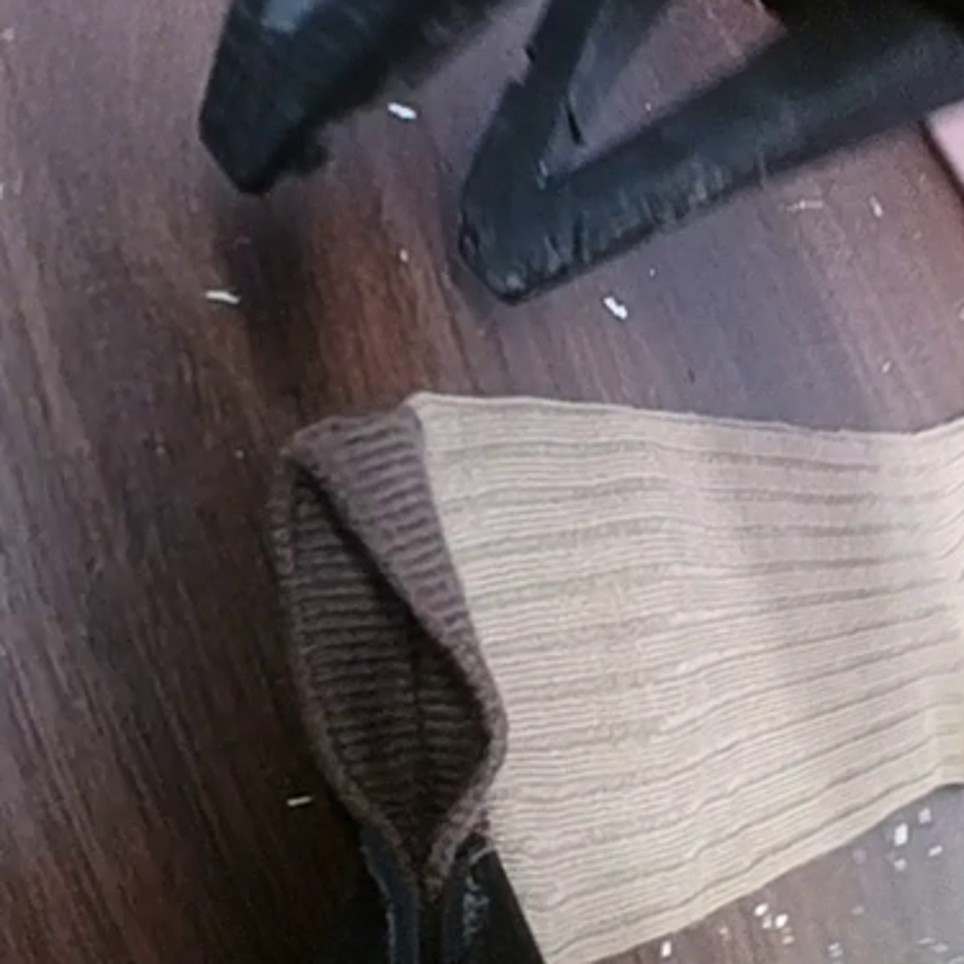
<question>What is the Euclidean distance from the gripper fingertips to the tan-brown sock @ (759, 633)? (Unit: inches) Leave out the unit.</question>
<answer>2.9</answer>
